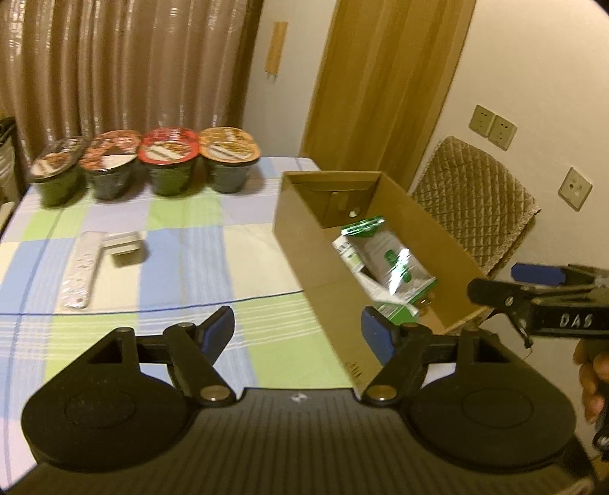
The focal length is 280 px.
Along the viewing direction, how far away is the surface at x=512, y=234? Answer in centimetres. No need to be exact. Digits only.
62
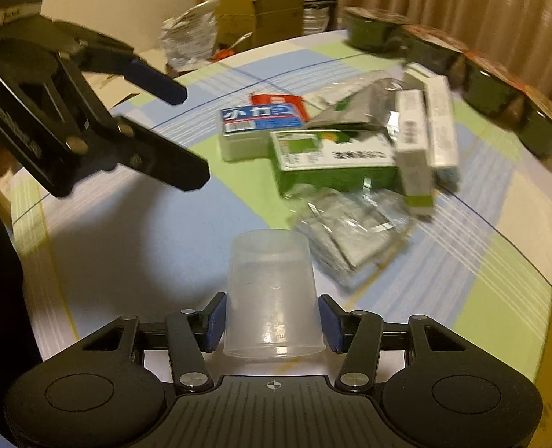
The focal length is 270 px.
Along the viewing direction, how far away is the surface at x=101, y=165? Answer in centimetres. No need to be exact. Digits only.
8
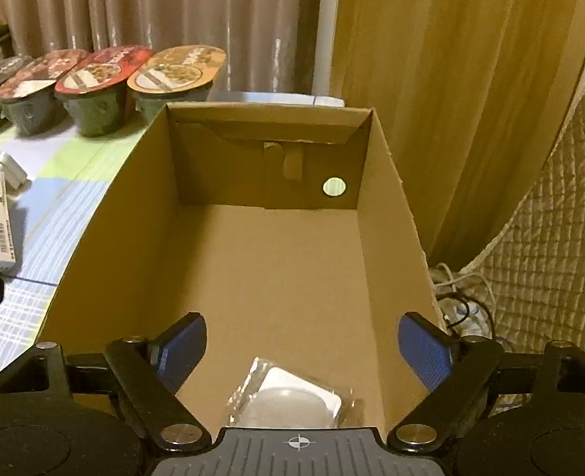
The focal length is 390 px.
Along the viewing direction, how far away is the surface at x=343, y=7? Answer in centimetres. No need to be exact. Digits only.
57
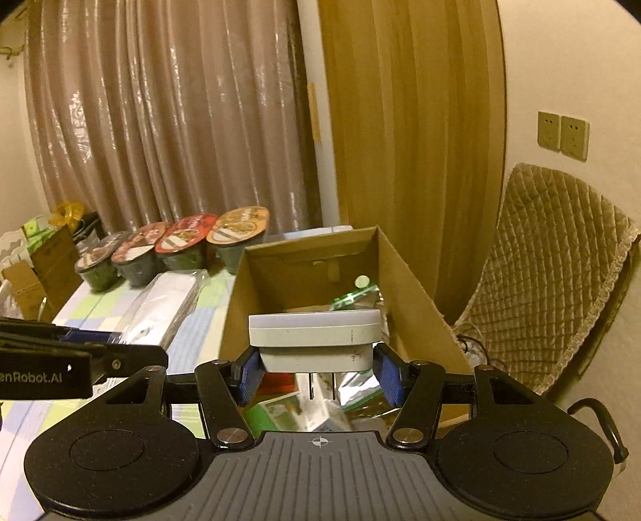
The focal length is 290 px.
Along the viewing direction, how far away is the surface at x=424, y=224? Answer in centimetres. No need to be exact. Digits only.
80
